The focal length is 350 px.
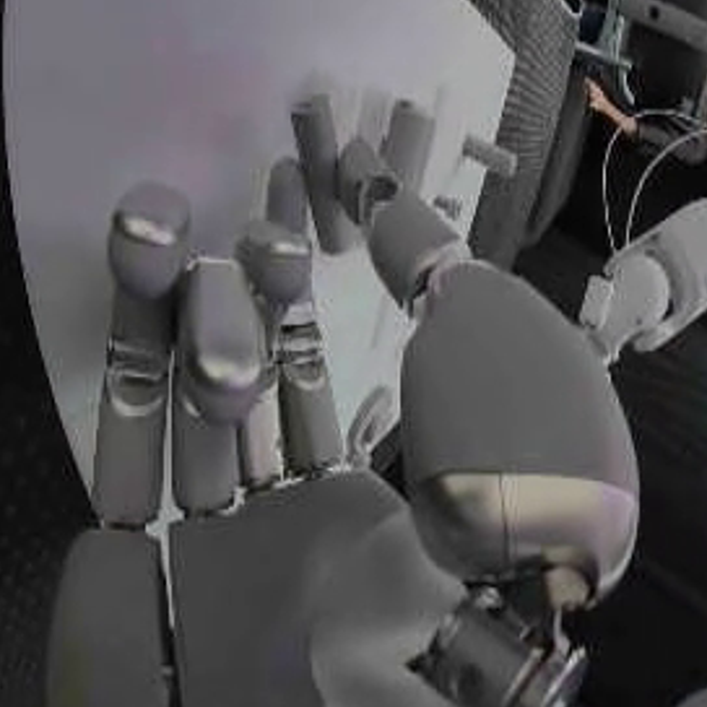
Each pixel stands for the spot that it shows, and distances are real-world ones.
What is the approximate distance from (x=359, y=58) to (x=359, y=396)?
229 mm

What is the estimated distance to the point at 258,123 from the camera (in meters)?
0.12

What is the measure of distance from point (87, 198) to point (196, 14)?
0.06 m

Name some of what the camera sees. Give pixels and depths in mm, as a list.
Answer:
- board [172,14]: 74 mm

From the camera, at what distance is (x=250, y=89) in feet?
0.35

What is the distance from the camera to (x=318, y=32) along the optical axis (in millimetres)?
115

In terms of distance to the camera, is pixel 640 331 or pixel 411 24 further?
pixel 640 331

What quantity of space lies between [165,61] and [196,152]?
28 millimetres

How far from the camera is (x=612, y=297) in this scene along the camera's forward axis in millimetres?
364

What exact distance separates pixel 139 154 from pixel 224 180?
35 millimetres

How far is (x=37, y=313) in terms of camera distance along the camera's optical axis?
8.4 cm

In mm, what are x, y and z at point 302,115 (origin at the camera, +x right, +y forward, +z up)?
(-20, 120, 73)

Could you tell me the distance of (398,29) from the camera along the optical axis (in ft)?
0.48

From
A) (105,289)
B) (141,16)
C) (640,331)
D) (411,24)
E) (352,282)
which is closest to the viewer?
(141,16)

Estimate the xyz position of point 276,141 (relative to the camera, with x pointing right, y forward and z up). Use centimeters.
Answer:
(-3.1, 12.8, 6.8)

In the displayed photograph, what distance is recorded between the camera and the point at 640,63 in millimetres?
753

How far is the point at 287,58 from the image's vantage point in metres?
0.11

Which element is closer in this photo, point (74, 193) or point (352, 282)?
point (74, 193)
